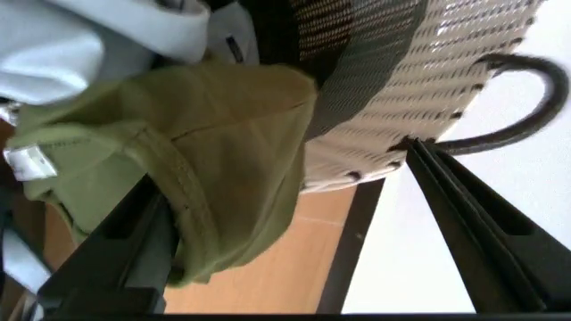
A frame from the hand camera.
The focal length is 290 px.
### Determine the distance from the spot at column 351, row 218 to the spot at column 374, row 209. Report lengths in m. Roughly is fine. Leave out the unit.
0.07

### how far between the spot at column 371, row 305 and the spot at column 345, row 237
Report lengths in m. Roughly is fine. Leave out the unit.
0.19

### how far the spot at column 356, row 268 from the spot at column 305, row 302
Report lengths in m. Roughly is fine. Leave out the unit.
0.18

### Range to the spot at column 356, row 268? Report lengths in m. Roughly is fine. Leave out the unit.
0.82

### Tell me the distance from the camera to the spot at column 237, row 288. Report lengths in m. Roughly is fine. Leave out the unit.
0.74

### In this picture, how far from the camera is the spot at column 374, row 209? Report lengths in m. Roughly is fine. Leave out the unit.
0.82

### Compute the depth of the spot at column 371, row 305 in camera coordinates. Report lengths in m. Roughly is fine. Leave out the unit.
0.78

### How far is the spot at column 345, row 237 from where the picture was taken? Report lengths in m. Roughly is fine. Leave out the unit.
0.85

